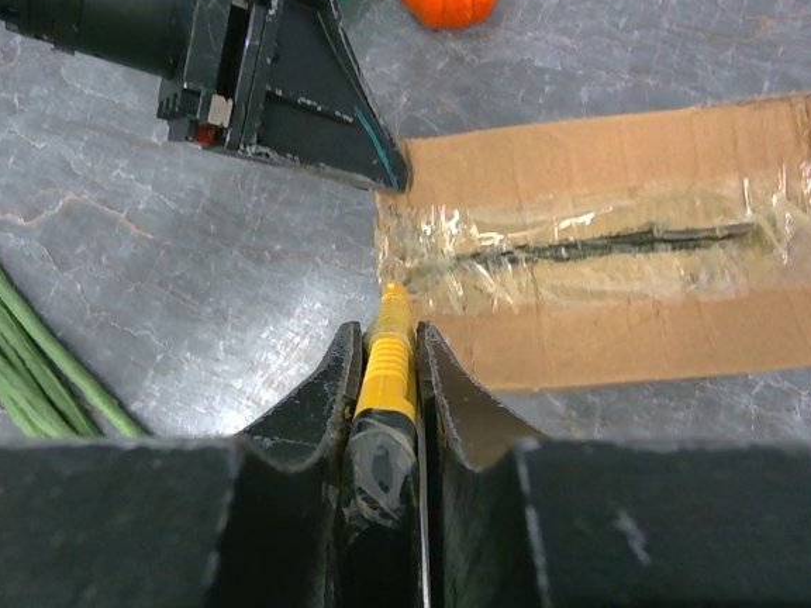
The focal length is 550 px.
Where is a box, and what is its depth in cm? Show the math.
Pixel: (665, 245)
Opposite edges: (606, 118), (626, 382)
Size in pixels = sqrt((626 - 606)^2 + (382 - 118)^2) = 265 px
Real size ≈ 11.6 cm
Distance from the camera = focal length * real size / size in pixels = 550 * 11.6 / 265 = 24.1 cm
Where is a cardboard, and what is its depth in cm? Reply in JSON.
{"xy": [787, 320], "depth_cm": 21.4}
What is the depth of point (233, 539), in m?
0.03
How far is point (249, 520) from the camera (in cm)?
3.7
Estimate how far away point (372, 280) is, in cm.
37.6
